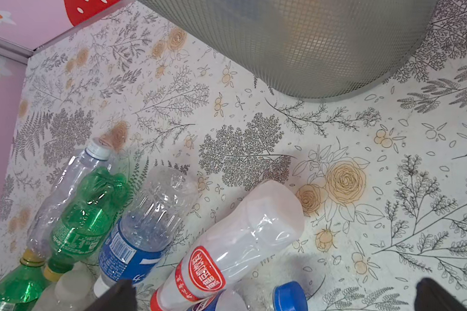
(1) Should an alarm that triggers when the green soda bottle at pixel 102,192 is right of the gripper in the camera view stay silent?
Solution: yes
(2) Scanning the camera image from right to left, does the green soda bottle at pixel 102,192 show up earlier than the gripper?
Solution: no
(3) Nudging the white cap at pixel 73,284 sideways with fingers on its right side in the camera's view: away from the gripper or toward the gripper?
Solution: away from the gripper
